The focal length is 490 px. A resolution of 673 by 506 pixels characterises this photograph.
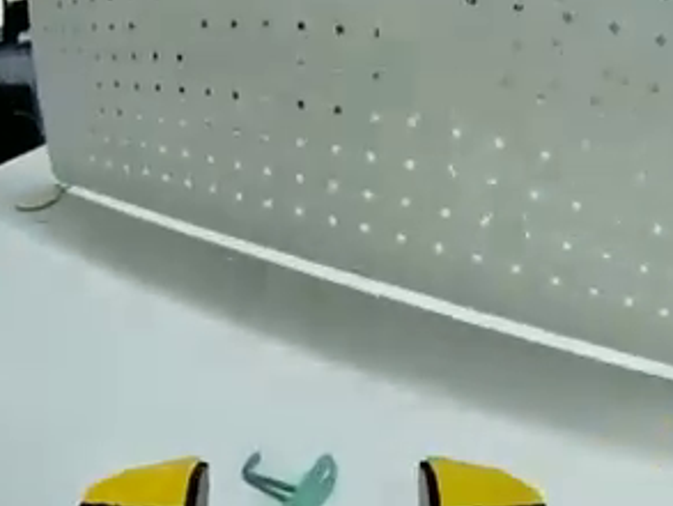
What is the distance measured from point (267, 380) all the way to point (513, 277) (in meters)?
0.163

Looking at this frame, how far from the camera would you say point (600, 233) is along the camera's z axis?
25.3 cm

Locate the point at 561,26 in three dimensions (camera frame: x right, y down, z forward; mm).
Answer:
(117, -115, 211)

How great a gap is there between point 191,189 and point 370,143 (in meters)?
0.164

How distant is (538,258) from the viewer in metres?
0.279

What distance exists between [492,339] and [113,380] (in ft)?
0.784

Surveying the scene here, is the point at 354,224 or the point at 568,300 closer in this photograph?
the point at 568,300

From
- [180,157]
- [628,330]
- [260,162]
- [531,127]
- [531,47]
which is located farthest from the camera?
[180,157]

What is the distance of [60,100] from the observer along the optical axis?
0.408m

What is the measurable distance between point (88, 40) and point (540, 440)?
1.482 ft

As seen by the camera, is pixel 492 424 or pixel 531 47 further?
pixel 492 424

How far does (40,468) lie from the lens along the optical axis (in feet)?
0.652

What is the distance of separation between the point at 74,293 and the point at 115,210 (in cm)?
13.2

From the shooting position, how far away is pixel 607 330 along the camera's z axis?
0.913 ft

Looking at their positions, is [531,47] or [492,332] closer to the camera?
[531,47]

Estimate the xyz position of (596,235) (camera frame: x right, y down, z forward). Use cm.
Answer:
(15.2, -0.9, 25.5)

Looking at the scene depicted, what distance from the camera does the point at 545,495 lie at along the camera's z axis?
20.5cm

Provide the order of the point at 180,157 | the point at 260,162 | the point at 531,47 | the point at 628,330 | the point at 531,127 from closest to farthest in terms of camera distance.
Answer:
1. the point at 531,47
2. the point at 531,127
3. the point at 628,330
4. the point at 260,162
5. the point at 180,157

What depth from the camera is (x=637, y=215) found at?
237mm

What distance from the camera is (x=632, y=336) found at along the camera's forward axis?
0.890ft

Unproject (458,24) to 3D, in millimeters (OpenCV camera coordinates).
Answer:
(66, -122, 234)

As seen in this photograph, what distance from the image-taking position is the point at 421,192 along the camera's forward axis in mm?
293

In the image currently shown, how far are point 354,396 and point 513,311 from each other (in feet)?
0.395
